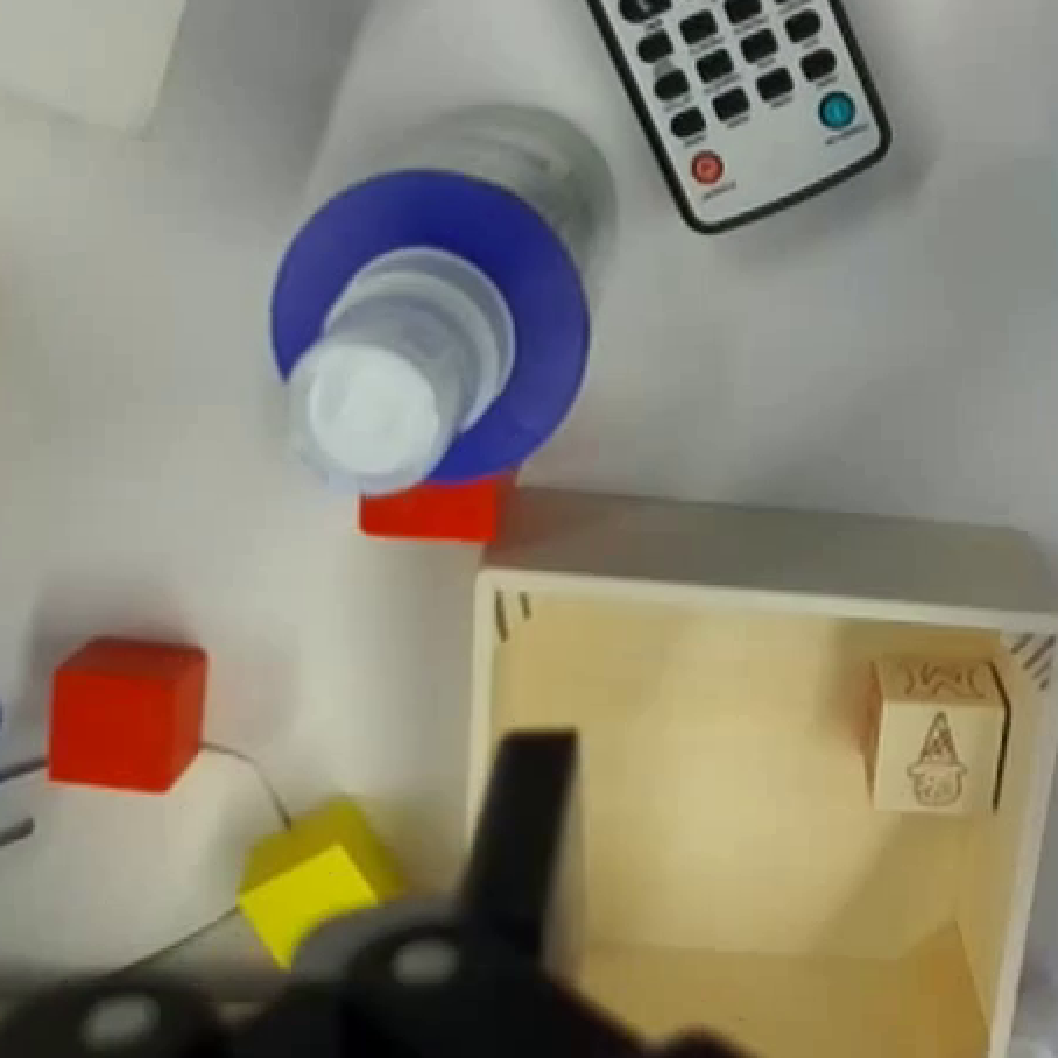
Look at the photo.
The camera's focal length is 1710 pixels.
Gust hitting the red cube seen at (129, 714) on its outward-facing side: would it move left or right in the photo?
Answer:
right
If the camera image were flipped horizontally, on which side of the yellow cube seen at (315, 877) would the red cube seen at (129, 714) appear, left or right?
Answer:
right
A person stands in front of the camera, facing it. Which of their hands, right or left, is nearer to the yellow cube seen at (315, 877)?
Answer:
right
